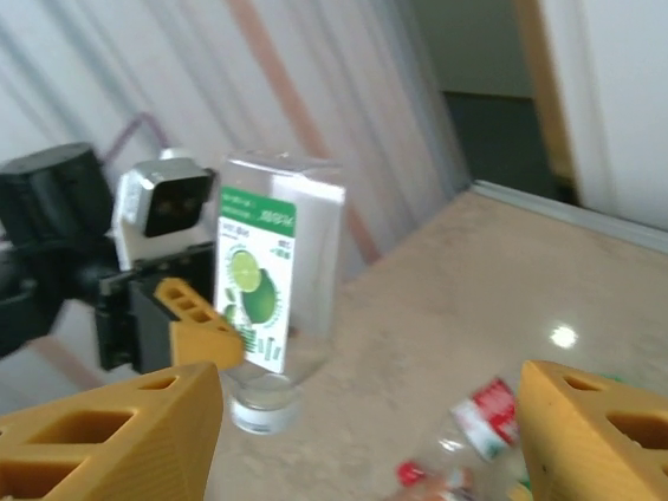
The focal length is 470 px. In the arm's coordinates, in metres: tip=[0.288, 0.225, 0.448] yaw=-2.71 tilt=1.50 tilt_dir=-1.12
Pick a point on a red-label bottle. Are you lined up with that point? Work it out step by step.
Red-label bottle: pixel (481, 424)
Going straight down, the gripper lands: below the picture
Offset right in the picture ≈ -0.025 m
Offset up in the picture ≈ 0.233 m
Picture right, in the arm's axes = (cos(yaw), sin(yaw)) = (cos(-2.71), sin(-2.71)) = (-0.908, -0.418)
Picture up, in the arm's axes = (-sin(yaw), cos(yaw)) = (0.418, -0.908)
Move = offset right · picture right + offset up · picture up = -0.025 · (-0.908, -0.418) + 0.233 · (0.418, -0.908) = (0.120, -0.201) m
New position = tip + move = (0.288, 0.225) + (0.120, -0.201) = (0.408, 0.024) m
Distance to move = √(0.120² + (-0.201)²) = 0.234 m
Lined up (within 0.02 m)? 0.234 ≥ 0.02, so no
